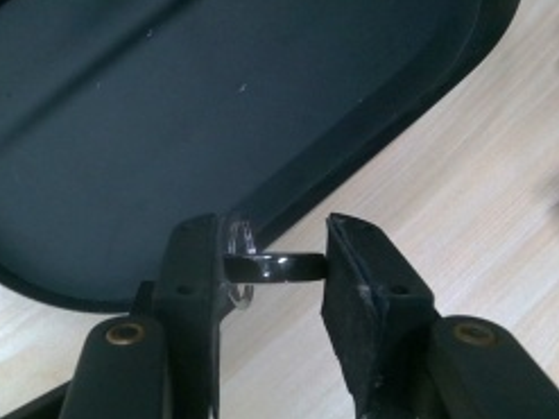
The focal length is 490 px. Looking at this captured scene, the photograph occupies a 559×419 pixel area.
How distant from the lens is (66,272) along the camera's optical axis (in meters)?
0.20

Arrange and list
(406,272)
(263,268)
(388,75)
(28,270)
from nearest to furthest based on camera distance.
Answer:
1. (406,272)
2. (263,268)
3. (28,270)
4. (388,75)

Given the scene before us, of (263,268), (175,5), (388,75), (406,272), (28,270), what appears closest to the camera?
(406,272)

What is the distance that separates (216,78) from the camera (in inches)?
8.87

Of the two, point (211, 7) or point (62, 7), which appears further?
point (211, 7)

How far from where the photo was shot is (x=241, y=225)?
0.14 metres

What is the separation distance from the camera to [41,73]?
200 millimetres

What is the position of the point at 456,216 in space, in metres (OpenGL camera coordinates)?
(0.090, -0.004, -0.264)

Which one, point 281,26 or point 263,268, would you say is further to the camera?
point 281,26

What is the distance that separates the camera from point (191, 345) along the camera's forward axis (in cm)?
7.5

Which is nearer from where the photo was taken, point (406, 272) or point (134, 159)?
point (406, 272)

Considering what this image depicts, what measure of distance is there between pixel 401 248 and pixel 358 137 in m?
0.06

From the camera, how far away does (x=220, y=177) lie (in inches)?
8.79

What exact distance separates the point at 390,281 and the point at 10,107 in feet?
0.59

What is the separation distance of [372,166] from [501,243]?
0.08 metres

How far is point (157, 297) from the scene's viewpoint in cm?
7.4

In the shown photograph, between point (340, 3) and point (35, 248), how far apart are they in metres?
0.18

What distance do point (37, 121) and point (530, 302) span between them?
26.3 centimetres

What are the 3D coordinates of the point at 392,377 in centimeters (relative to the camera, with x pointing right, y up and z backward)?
(1.8, -2.7, -8.1)

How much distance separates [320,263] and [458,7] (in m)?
0.21

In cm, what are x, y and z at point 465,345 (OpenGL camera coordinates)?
(2.6, -1.9, -7.2)

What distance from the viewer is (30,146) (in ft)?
0.65

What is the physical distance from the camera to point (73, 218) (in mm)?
202
